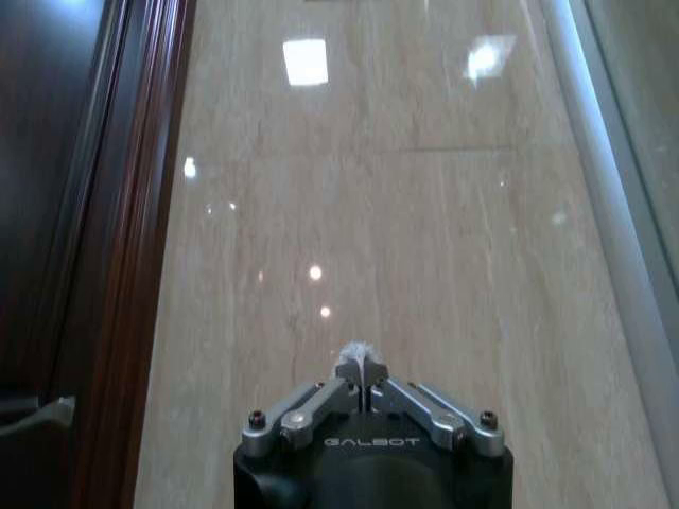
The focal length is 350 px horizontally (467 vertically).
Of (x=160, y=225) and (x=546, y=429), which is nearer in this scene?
(x=546, y=429)

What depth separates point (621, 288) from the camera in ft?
1.18

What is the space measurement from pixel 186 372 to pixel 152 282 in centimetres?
8.3

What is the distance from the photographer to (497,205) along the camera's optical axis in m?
0.40

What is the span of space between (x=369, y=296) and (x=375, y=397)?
0.620 ft

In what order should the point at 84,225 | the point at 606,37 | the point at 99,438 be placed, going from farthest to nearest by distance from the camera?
the point at 84,225, the point at 606,37, the point at 99,438

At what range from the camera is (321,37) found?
0.48 meters

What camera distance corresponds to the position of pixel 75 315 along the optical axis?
1.527 feet

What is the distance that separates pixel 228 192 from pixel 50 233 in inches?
12.22

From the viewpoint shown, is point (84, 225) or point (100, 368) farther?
point (84, 225)

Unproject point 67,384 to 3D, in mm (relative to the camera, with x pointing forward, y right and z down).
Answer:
(439, -351, 119)

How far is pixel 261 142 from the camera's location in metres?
0.43

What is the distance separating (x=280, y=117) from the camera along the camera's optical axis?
44.0 centimetres

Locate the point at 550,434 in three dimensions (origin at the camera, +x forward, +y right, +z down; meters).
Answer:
(0.325, 0.197, 0.124)

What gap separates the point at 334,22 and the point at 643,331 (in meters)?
0.46

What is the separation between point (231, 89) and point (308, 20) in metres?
0.14

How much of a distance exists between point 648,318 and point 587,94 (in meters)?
0.21

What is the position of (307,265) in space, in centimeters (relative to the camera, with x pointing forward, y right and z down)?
(37.9, -3.8, 0.4)

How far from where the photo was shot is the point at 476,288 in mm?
369

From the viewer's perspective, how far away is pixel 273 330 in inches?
14.13

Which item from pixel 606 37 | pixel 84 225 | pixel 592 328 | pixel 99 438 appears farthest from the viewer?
pixel 84 225

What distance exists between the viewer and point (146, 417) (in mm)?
336
